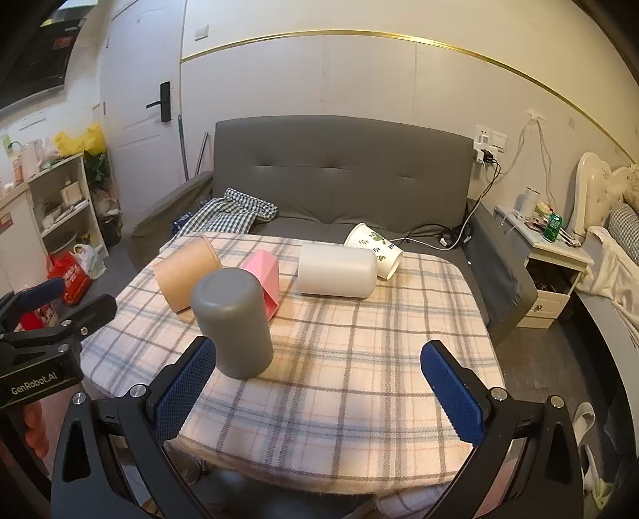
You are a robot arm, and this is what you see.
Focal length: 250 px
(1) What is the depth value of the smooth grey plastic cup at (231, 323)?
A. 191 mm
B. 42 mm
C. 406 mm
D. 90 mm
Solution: A
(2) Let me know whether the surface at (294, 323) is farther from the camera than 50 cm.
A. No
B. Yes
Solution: A
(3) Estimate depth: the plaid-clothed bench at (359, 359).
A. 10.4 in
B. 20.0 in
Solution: A
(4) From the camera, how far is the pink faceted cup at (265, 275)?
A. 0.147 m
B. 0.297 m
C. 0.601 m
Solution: B
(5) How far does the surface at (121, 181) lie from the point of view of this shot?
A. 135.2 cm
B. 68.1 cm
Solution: A
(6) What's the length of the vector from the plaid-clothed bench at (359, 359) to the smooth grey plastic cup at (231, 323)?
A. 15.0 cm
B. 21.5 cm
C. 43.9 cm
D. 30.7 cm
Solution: A
